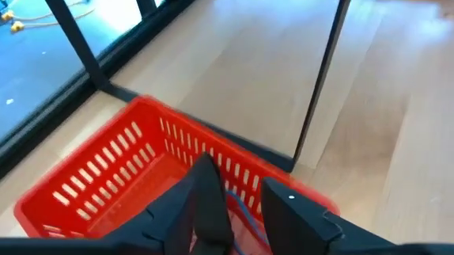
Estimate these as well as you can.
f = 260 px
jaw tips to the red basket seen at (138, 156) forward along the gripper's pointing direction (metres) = 0.10
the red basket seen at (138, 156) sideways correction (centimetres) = 6 left
